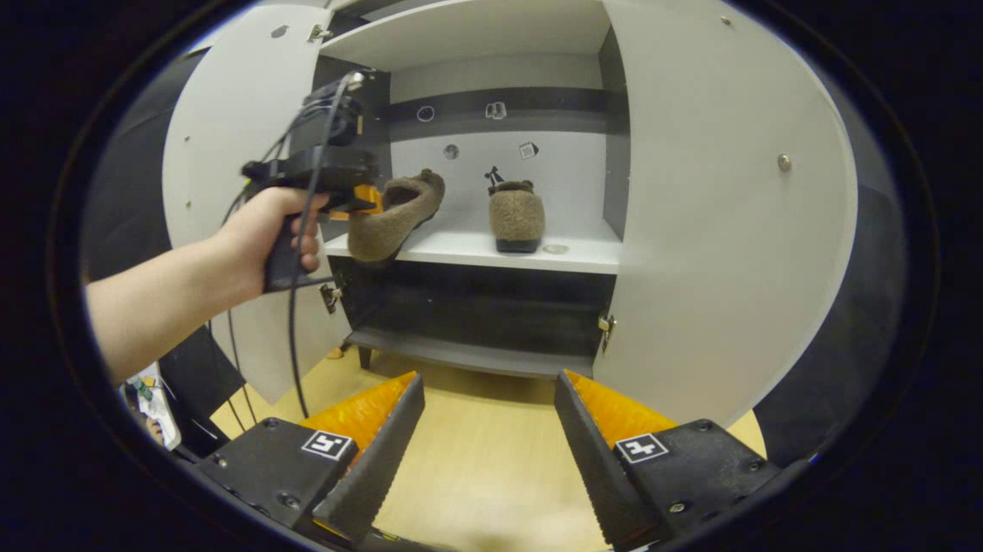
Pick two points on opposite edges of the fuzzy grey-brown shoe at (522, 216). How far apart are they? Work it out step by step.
Physical size ~ 6.9 cm
Edges: (490, 218), (544, 215)
Apparent size = sqrt((544 - 490)**2 + (218 - 215)**2) = 54 px
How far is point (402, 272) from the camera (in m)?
0.642
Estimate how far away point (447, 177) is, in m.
0.582
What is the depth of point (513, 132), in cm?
50.2
